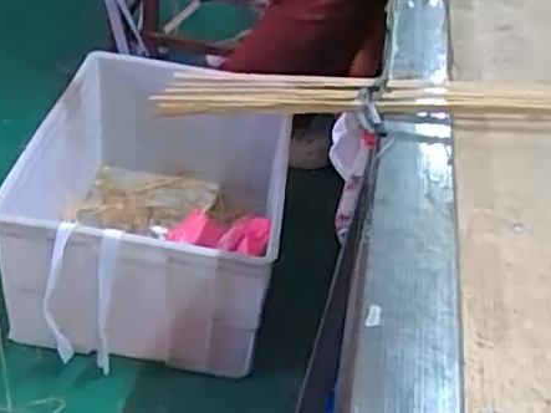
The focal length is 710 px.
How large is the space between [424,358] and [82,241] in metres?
0.723

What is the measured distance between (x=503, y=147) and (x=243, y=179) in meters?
0.839

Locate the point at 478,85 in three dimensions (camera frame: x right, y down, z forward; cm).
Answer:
(17.2, -10.3, 60.9)

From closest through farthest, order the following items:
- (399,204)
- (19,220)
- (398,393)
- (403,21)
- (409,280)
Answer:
(398,393), (409,280), (399,204), (403,21), (19,220)

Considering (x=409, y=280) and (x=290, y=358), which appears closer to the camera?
(x=409, y=280)

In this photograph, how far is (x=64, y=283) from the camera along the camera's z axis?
105.5 cm

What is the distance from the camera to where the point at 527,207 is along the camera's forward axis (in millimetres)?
497

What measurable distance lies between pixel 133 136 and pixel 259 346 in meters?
0.523

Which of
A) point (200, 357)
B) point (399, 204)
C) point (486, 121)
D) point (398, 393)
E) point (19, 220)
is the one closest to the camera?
point (398, 393)

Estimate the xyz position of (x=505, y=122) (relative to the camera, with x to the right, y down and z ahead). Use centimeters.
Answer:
(19.0, -6.9, 59.3)

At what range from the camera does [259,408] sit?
1163 mm

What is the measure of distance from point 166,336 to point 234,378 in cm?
13.5

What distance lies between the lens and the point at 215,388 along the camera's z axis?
1.168m

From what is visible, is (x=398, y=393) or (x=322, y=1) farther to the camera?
(x=322, y=1)

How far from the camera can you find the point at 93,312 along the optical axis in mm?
1092

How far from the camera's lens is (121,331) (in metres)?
1.125

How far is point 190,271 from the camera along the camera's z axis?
1013 mm

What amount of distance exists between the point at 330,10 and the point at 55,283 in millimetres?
790

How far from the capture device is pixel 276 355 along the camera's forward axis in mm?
1149

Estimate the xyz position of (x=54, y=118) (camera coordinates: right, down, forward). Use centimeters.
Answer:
(-37.3, -14.8, 119.6)

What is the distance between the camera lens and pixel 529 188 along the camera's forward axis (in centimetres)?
52.2

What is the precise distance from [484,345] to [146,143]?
1116mm
